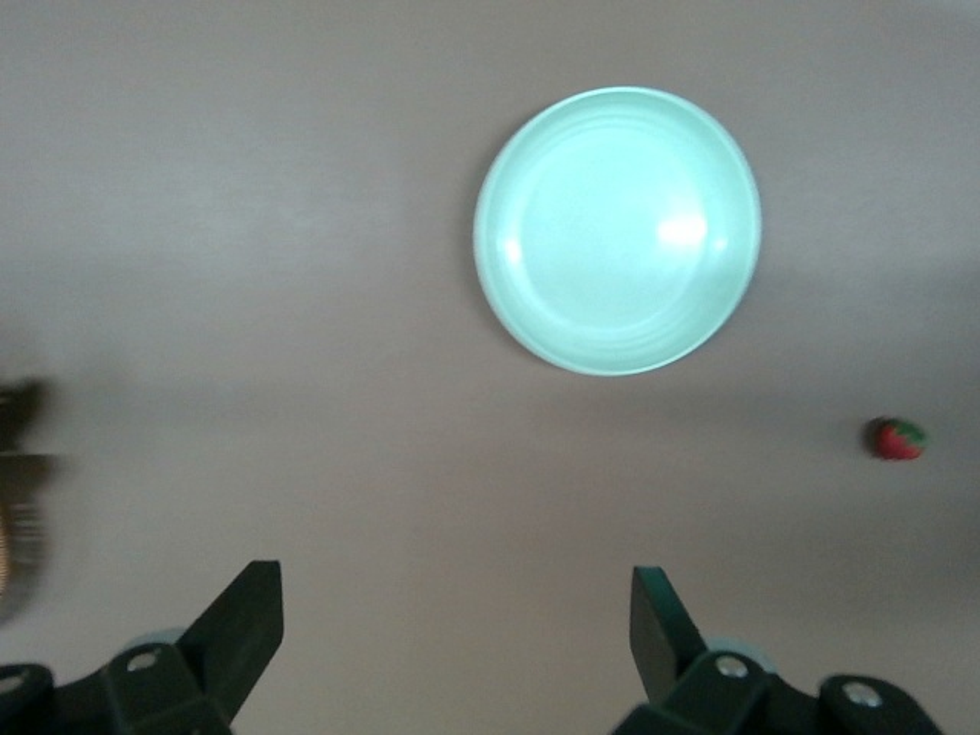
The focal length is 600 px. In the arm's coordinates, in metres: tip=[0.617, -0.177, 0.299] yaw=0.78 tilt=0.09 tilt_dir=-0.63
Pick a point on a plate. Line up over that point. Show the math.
Plate: at (619, 231)
Spot straight below the gripper: (476, 386)
Error right in the image ≈ 0.107 m
Error up in the image ≈ 0.117 m
Image right, in the arm's axes = (cos(yaw), sin(yaw)) = (cos(0.78), sin(0.78)) = (0.711, 0.703)
Image up, in the arm's axes = (-sin(yaw), cos(yaw)) = (-0.703, 0.711)
Move = error right × image right + error up × image up = 0.107 × (0.711, 0.703) + 0.117 × (-0.703, 0.711) = (-0.006, 0.158) m
Goal = tip + move = (0.617, -0.177) + (-0.006, 0.158) = (0.611, -0.019) m
Distance to move = √((-0.006)² + 0.158²) = 0.158 m
Lined up to begin with (within 0.02 m)? 0.158 ≥ 0.02, so no
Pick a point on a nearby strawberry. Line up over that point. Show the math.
Nearby strawberry: at (899, 440)
Spot straight below the gripper: (476, 386)
Error right in the image ≈ 0.325 m
Error up in the image ≈ -0.043 m
Image right, in the arm's axes = (cos(yaw), sin(yaw)) = (cos(0.78), sin(0.78)) = (0.711, 0.703)
Image up, in the arm's axes = (-sin(yaw), cos(yaw)) = (-0.703, 0.711)
Move = error right × image right + error up × image up = 0.325 × (0.711, 0.703) + (-0.043) × (-0.703, 0.711) = (0.261, 0.198) m
Goal = tip + move = (0.617, -0.177) + (0.261, 0.198) = (0.878, 0.021) m
Distance to move = √(0.261² + 0.198²) = 0.328 m
Lined up to begin with (within 0.02 m)? 0.328 ≥ 0.02, so no
